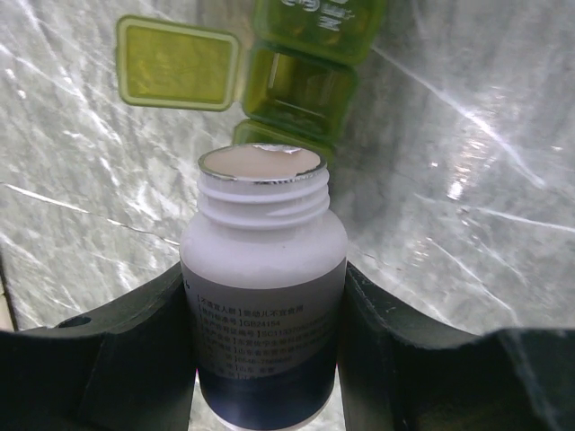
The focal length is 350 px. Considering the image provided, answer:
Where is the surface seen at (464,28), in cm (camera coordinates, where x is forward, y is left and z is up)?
(12.1, -6.2, 6.6)

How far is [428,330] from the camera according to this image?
0.230ft

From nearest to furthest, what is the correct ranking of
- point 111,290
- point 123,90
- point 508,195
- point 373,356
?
point 373,356 → point 123,90 → point 508,195 → point 111,290

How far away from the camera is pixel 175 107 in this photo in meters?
0.129

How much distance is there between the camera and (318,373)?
105 mm

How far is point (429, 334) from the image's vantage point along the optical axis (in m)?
0.067

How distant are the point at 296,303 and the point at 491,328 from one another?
146mm

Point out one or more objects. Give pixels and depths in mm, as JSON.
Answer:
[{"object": "containers", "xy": [301, 90], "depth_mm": 142}, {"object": "marble table", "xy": [82, 225], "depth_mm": 233}, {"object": "uncapped white bottle", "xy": [262, 260], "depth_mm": 85}]

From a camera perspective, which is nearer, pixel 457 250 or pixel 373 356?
pixel 373 356

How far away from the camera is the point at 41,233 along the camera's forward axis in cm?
24.9

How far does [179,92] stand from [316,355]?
0.329 ft

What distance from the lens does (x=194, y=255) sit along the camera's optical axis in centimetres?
9.2

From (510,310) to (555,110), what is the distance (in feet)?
0.324

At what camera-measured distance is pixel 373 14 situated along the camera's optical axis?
107mm

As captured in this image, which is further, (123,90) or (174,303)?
(123,90)

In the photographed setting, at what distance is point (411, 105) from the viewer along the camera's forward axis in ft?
0.454

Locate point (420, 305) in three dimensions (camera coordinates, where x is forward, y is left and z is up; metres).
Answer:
(0.188, -0.072, -0.047)

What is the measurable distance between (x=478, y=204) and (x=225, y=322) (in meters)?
0.120
